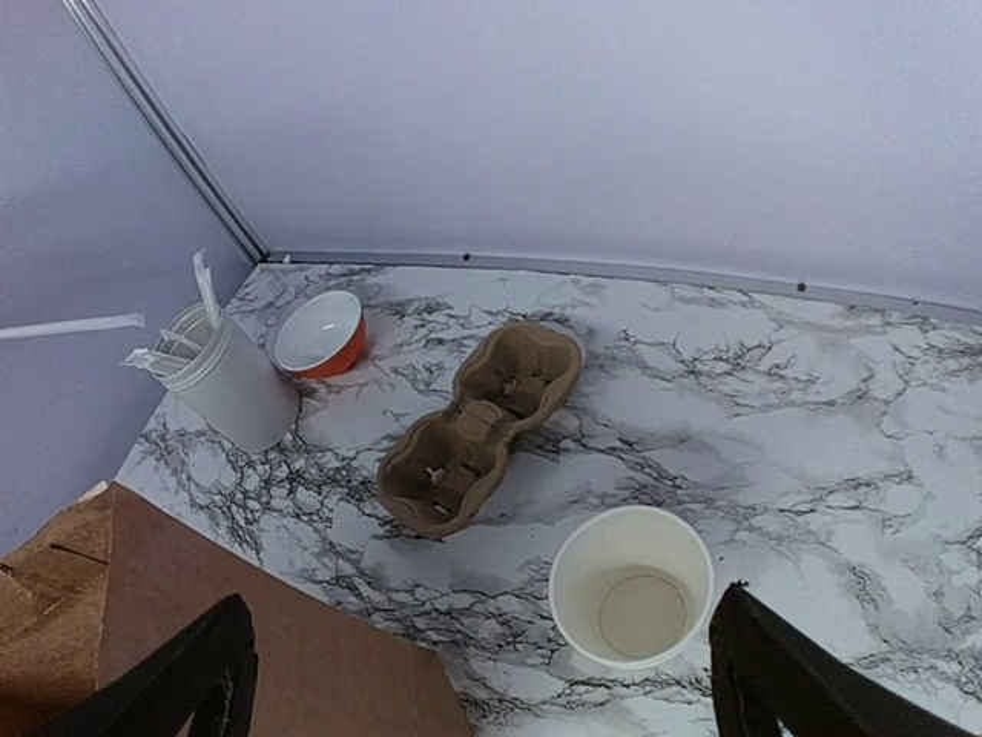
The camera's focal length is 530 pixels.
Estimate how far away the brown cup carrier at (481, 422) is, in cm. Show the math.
Physical span: about 21.3 cm
Edges: (401, 521), (555, 332)
Span in pixels = sqrt((555 - 401)^2 + (521 - 332)^2) = 244 px
Depth = focal length * physical span / span in pixels = 530 * 21.3 / 244 = 46.3 cm
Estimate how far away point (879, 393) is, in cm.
37.3
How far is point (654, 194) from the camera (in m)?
0.492
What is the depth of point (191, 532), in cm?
18.9
